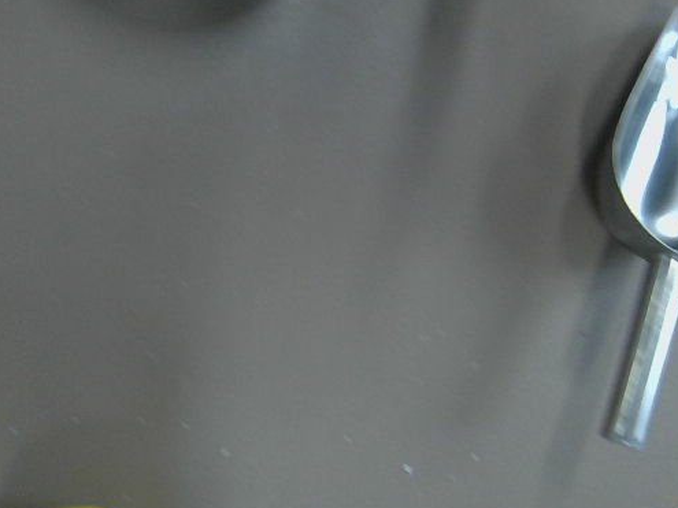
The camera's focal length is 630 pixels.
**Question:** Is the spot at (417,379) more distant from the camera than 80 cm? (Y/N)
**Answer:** N

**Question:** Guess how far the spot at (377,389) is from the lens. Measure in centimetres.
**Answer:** Around 33.8 cm.

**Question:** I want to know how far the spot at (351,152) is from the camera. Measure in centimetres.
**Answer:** 33.7 cm or so.

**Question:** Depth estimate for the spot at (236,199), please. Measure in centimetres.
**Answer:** The depth is 32.7 cm.

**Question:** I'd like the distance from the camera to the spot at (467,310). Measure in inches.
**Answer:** Roughly 13.6 in.

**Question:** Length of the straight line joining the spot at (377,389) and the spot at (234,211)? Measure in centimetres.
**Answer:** Around 12.1 cm.

